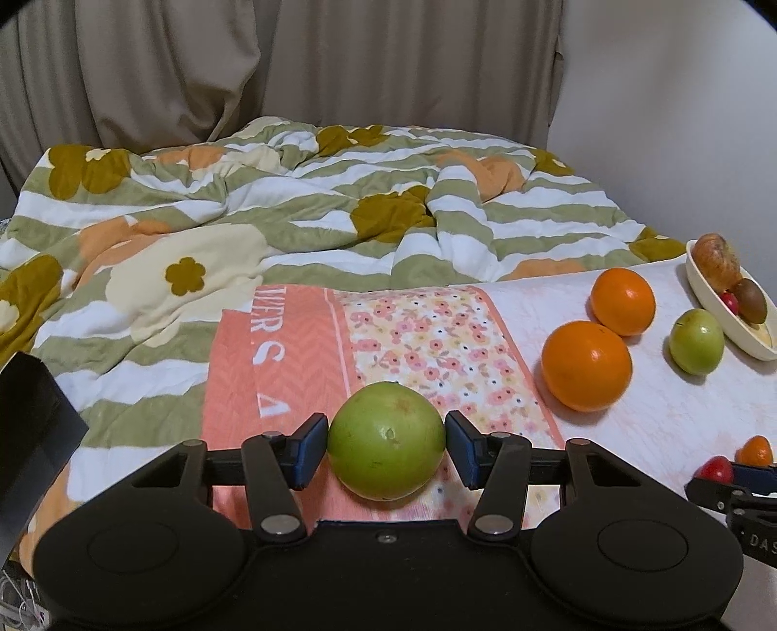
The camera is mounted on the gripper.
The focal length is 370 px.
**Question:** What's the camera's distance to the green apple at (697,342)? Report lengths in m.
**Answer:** 0.205 m.

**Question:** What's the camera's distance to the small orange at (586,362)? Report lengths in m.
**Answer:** 0.177 m.

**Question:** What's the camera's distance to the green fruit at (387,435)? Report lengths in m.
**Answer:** 0.134 m.

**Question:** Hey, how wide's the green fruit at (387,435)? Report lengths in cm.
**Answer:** 4.7 cm.

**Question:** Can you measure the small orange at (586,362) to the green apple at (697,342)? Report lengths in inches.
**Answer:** 5.3 in.

